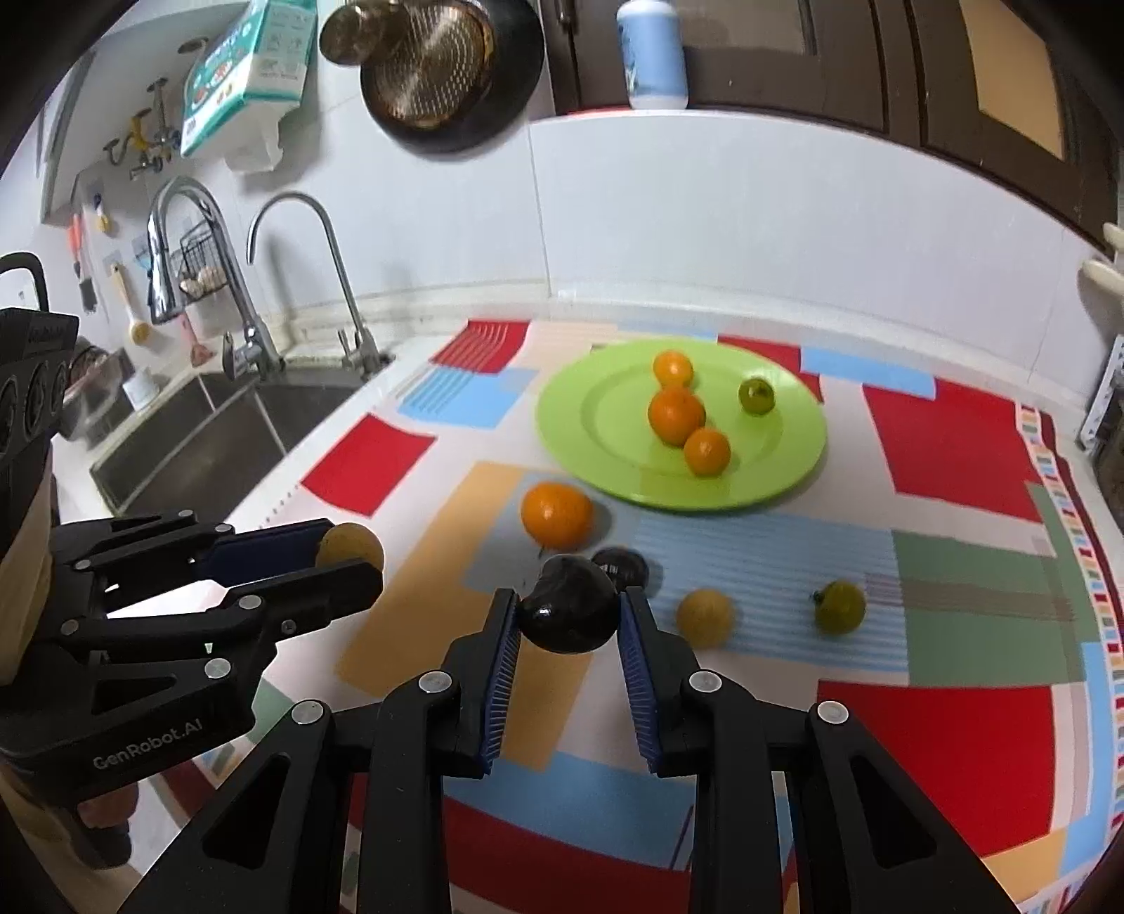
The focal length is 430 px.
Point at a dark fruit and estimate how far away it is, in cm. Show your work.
Pixel: (571, 610)
Edge pixels: (546, 650), (599, 567)
Apparent span = √((599 − 546)² + (650 − 567)²) = 98 px
True span ≈ 2.7 cm
Distance = focal length × true span ÷ apparent span = 430 × 2.7 ÷ 98 = 11.8 cm
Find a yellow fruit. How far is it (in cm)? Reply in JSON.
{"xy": [704, 616], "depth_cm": 18.1}
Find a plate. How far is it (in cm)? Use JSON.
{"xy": [591, 417], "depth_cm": 32.9}
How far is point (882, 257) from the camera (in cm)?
28.8
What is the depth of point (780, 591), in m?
0.206
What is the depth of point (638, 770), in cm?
15.1
